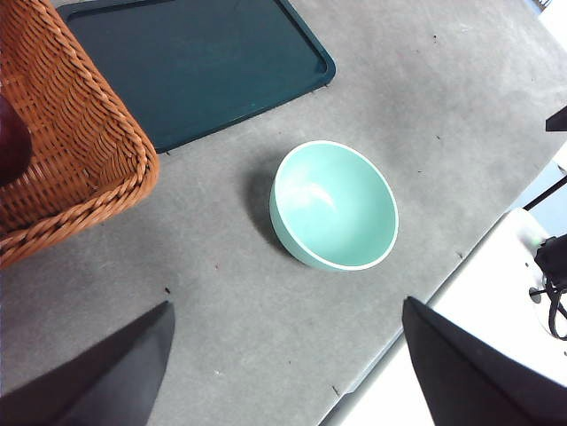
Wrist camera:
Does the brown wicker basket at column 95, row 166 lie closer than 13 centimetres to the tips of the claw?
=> No.
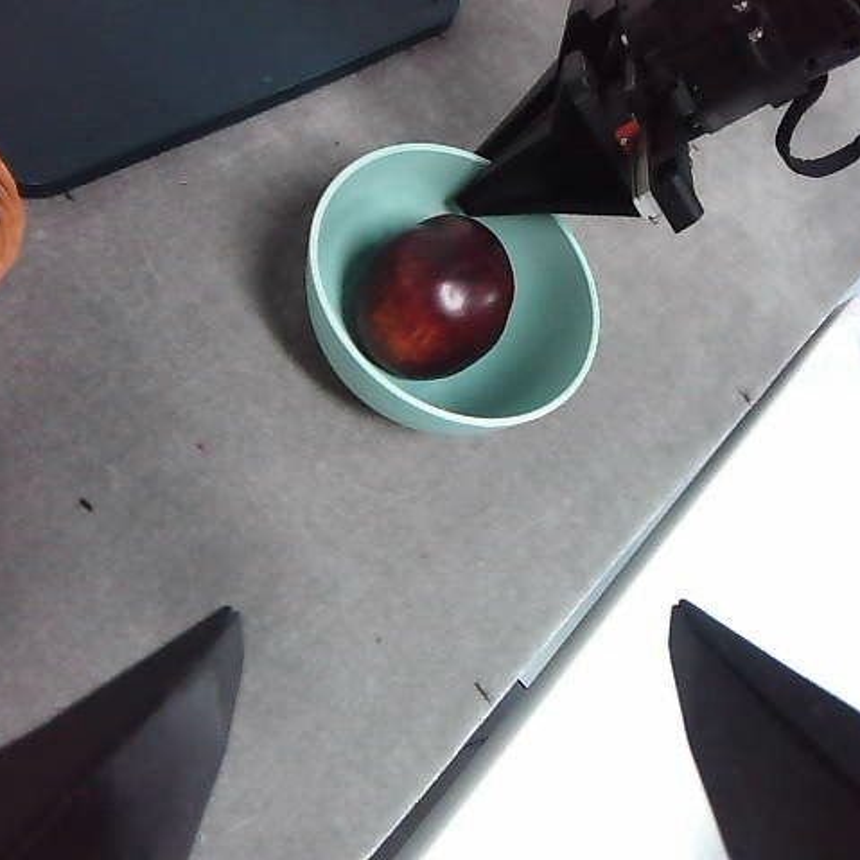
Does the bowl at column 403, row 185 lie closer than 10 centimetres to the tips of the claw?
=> No.
